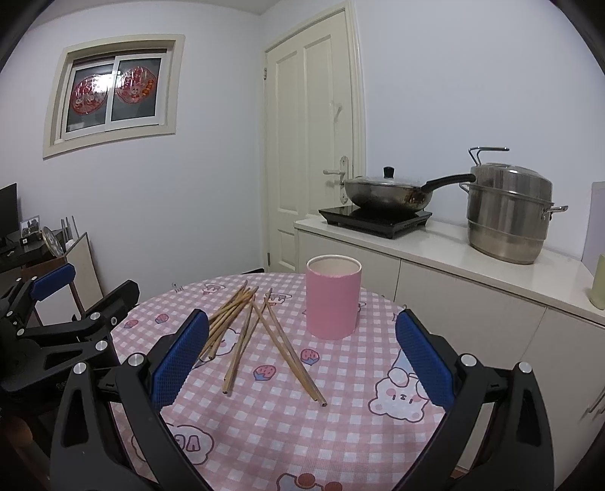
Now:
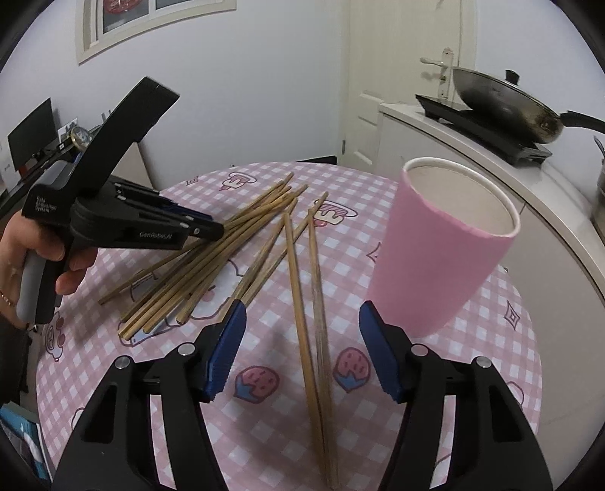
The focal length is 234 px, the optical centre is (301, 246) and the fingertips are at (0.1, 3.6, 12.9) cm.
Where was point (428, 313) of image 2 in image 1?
[338, 326]
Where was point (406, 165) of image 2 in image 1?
[308, 262]
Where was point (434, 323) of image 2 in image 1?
[344, 330]
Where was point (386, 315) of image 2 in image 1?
[318, 332]
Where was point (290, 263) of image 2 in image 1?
[263, 323]
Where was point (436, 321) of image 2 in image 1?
[343, 325]
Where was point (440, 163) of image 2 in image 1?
[326, 257]
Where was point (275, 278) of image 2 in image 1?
[257, 331]
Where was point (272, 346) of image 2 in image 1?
[267, 356]
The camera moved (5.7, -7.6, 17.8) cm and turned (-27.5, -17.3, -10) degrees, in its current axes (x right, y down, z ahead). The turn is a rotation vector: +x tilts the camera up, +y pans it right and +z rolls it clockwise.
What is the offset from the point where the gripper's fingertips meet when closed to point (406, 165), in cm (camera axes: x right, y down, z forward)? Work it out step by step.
Same point in image 1: (308, 262)
Lens distortion: too large to triangulate
Depth by eye ≈ 12.1 cm
Right of the camera ≈ 6.1 cm
Down from the camera ≈ -4.7 cm
From the fingertips = (right, down, depth) − fingertips = (6.1, -4.7, 12.1) − (0.1, 3.6, 12.9) = (6.0, -8.3, -0.8) cm
If I closed now, would that point be between the fingertips? no
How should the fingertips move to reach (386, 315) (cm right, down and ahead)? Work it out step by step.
Same point in image 1: (318, 332)
Lens distortion: small
Without the rotation = (318, 332) rotated by (27.5, 17.3, 10) degrees = (385, 225)
Parallax in y = 225 − 315 = -90 px
Pixels from centre = 225 − 246 = -21 px
Depth = (focal length × move down − pixels from centre × move ahead) ÷ parallax = (234 × (-7.6) − (-21) × 17.8) ÷ (-90) = (-1778.4 − (-373.8)) ÷ (-90) = -1404.6 ÷ (-90) = 15.6 cm
Right of the camera ≈ 6.1 cm
Down from the camera ≈ 5.1 cm
From the fingertips = (right, down, depth) − fingertips = (6.1, 5.1, 15.6) − (0.1, 3.6, 12.9) = (6.0, 1.5, 2.7) cm
If I closed now, would that point be between the fingertips? no
